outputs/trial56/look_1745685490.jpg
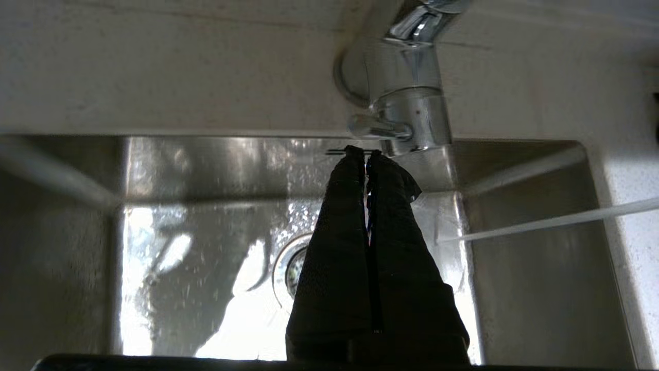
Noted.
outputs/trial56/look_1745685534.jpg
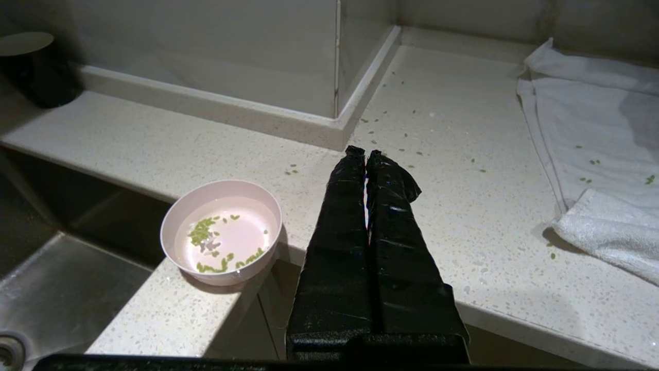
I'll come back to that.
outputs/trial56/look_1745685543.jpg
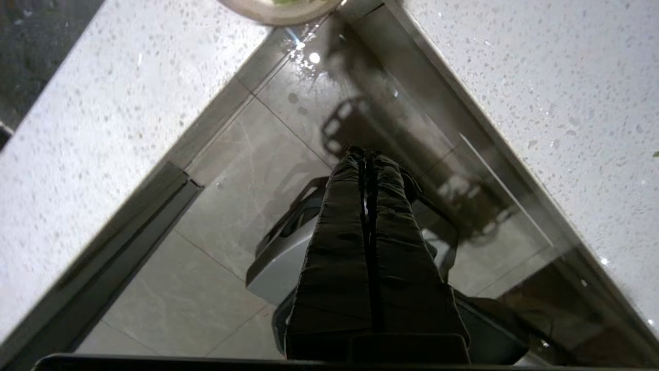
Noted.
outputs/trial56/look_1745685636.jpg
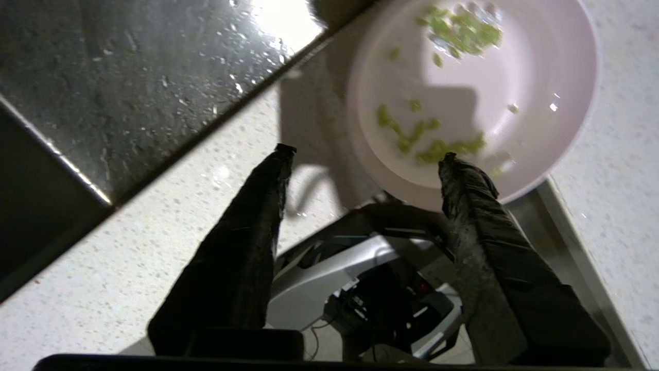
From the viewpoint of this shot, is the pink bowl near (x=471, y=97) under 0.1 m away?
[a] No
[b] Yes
a
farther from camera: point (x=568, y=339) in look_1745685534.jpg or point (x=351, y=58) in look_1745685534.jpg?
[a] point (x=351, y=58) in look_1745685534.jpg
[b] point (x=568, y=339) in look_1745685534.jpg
a
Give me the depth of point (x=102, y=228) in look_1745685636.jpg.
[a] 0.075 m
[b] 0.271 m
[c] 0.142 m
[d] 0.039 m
b
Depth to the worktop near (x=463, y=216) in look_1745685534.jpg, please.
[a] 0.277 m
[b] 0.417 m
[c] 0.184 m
b
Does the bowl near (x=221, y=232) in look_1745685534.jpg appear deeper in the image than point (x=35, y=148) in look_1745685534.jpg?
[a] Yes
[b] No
b
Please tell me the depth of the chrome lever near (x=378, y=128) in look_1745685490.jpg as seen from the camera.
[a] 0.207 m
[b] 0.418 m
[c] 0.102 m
a
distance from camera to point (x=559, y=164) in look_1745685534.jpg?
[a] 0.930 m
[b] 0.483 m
b
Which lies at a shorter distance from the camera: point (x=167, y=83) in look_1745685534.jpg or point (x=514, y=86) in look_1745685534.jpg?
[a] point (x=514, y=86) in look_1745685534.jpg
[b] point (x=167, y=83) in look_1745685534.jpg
b
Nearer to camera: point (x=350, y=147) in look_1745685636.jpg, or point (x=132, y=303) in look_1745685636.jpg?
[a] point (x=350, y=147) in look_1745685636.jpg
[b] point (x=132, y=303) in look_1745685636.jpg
a
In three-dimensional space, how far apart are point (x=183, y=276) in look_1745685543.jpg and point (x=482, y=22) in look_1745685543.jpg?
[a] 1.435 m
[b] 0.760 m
a
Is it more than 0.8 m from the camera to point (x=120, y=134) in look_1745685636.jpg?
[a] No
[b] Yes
a
